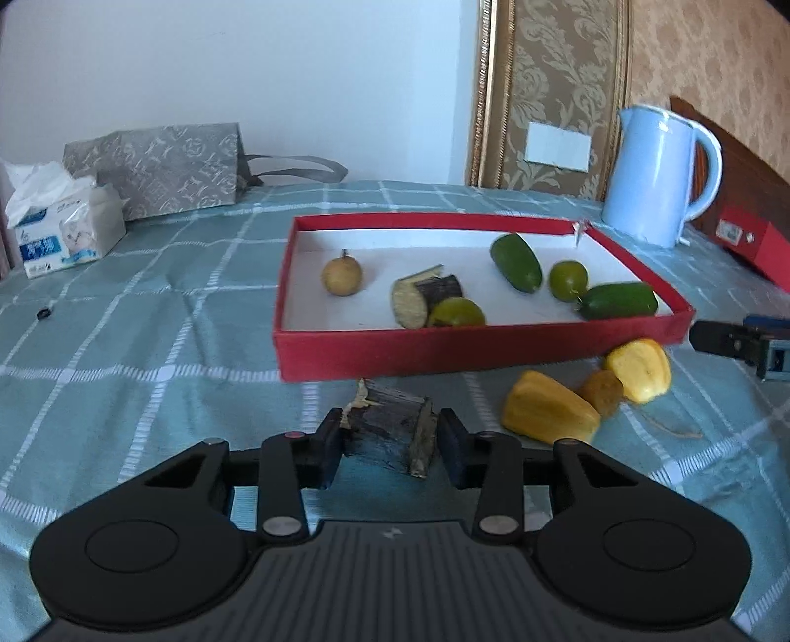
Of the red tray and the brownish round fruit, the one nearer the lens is the red tray.
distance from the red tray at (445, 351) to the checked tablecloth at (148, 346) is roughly 189 millimetres
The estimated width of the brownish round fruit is 30 millimetres.
